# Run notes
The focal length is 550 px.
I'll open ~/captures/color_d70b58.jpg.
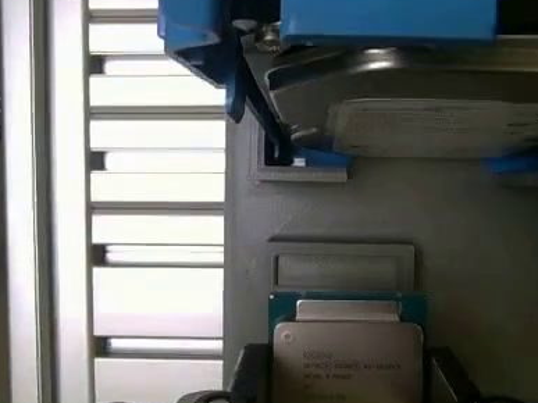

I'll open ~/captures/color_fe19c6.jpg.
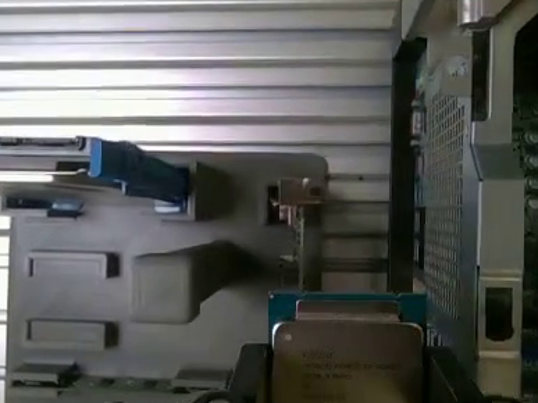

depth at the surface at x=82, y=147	0.232 metres
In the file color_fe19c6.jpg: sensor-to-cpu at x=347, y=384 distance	0.137 metres
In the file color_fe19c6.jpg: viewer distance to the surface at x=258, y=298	0.367 metres
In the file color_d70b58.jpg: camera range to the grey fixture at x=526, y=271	0.212 metres
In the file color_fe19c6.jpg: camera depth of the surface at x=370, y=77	0.373 metres
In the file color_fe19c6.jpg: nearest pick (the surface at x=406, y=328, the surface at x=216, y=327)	The surface at x=406, y=328
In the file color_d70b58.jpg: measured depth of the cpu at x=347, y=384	0.136 metres
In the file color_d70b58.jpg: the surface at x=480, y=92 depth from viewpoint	0.087 metres
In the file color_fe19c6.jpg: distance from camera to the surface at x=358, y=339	0.138 metres
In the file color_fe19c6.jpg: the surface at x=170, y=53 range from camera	0.389 metres
